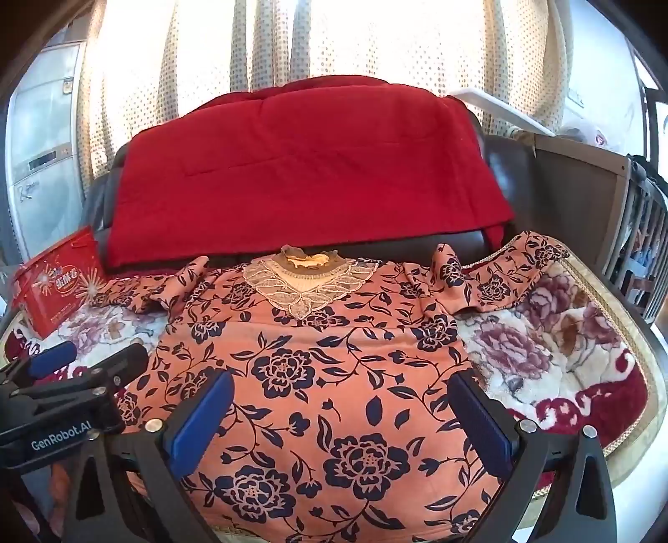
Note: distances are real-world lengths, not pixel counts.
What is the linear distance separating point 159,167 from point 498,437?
652 millimetres

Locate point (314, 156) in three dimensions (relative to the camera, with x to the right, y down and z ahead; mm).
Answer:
(-39, -253, 422)

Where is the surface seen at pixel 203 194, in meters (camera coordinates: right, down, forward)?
(-0.260, -0.196, 0.432)

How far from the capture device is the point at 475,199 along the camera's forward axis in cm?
43.4

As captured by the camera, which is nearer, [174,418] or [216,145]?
[174,418]

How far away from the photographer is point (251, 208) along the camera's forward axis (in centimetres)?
43.6

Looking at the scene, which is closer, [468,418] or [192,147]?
[468,418]

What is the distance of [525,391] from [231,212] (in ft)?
1.737

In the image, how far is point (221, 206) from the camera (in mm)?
434

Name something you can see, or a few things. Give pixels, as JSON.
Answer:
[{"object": "wooden crib", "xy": [639, 234]}]

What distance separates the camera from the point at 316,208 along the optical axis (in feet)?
1.428

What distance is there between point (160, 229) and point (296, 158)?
0.314 meters

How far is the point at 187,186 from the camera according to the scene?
430mm

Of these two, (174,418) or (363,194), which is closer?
(174,418)

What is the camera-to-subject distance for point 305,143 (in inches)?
16.28

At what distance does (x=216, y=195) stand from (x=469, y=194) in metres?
0.493

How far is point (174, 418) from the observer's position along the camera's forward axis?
6.7 cm

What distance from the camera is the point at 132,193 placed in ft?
1.414
